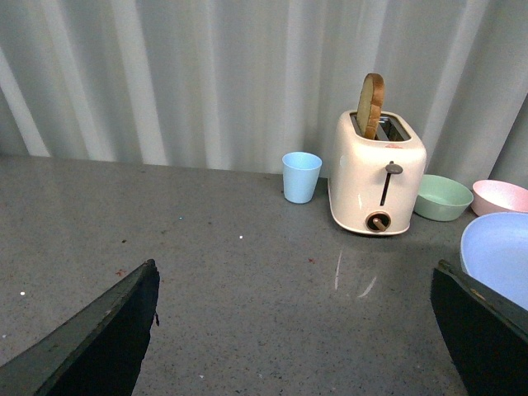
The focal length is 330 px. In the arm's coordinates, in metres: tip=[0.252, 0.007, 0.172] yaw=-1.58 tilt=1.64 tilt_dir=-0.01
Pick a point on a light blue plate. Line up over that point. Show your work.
Light blue plate: at (493, 245)
Where the gripper would land: below the picture
Error right in the picture: about 0.294 m
Error up in the picture: about 0.273 m
Picture right, in the arm's axes = (cos(yaw), sin(yaw)) = (cos(-1.58), sin(-1.58)) = (-0.009, -1.000)
Picture up, in the arm's axes = (-sin(yaw), cos(yaw)) = (1.000, -0.009)
Move = error right * picture right + error up * picture up = 0.294 * (-0.009, -1.000) + 0.273 * (1.000, -0.009) = (0.270, -0.296) m
Target = tip + move = (0.252, 0.007) + (0.270, -0.296) = (0.522, -0.289) m
Length of the move = sqrt(0.270^2 + (-0.296)^2) = 0.401 m
Lined up to begin with (within 0.02 m)? 0.401 >= 0.02, so no
